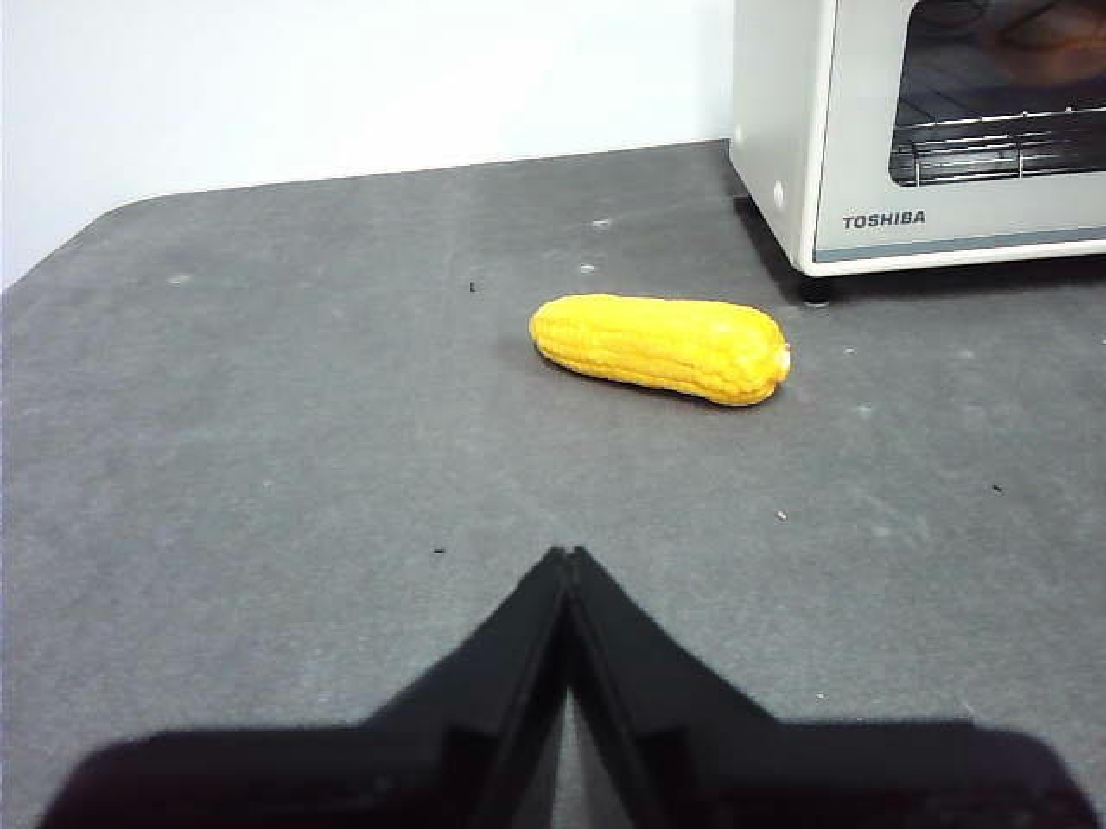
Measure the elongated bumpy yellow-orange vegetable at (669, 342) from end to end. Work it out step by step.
Physical size ≈ 13.0 cm
Edges: (534, 315), (789, 366)
Size in the image = √((789 - 534)² + (366 - 315)²) = 260 px
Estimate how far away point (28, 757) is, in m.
0.241
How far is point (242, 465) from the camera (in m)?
0.358
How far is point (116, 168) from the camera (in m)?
0.699
